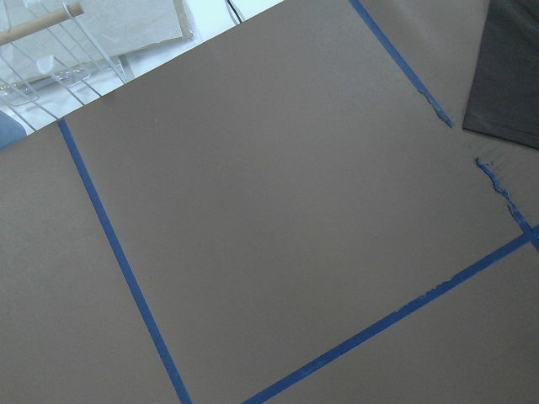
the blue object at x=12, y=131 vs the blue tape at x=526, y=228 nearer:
The blue tape.
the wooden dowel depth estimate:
43.7 centimeters.
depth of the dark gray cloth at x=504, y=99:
46.1 centimeters.
